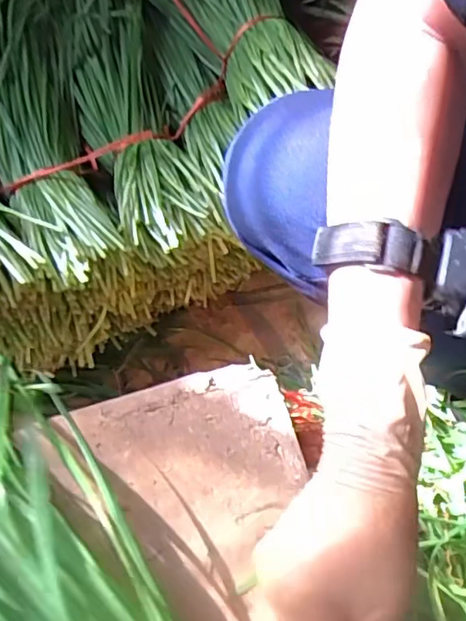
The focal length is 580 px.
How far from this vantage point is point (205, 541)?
0.40m

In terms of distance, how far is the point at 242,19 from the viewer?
65.3 centimetres

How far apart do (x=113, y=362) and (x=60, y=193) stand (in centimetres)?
26.0

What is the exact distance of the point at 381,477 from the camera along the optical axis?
0.27 meters

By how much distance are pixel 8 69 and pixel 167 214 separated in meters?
0.25

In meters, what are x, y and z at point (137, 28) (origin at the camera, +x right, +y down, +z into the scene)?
(-0.108, -0.329, 0.727)

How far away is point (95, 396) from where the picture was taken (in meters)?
0.81

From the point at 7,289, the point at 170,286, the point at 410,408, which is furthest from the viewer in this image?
the point at 170,286

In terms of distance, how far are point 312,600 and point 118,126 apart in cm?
58.6

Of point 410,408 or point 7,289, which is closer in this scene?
point 410,408

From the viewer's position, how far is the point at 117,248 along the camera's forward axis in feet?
2.06

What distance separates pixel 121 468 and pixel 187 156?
1.286ft

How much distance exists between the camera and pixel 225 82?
683 millimetres

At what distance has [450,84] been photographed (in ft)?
0.94

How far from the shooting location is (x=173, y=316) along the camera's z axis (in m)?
0.85

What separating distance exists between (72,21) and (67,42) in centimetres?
2.3

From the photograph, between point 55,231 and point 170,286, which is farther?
point 170,286

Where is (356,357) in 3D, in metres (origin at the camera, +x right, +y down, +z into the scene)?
(0.064, 0.025, 0.295)

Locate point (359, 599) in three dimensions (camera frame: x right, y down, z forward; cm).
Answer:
(5.7, 13.0, 24.8)

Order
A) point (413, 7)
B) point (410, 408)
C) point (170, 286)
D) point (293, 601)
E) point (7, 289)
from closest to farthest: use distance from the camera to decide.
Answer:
1. point (293, 601)
2. point (410, 408)
3. point (413, 7)
4. point (7, 289)
5. point (170, 286)

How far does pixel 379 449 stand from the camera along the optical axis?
27.0 centimetres

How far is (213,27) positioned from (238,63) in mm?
73

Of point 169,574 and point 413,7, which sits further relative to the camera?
point 169,574
